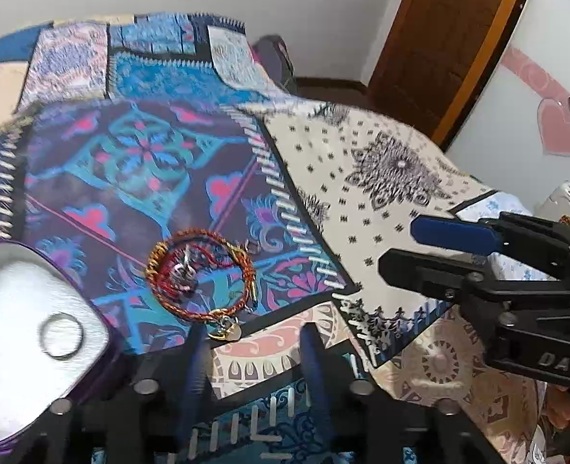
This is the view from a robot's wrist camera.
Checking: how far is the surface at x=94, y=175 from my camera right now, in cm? 16.6cm
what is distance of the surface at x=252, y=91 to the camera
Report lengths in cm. 49.7cm
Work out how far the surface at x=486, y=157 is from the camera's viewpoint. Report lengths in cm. 91.4cm
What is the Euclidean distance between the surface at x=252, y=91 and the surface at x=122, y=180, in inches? 15.6in
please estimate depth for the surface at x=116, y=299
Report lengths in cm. 13.4cm
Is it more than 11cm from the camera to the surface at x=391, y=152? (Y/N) Y
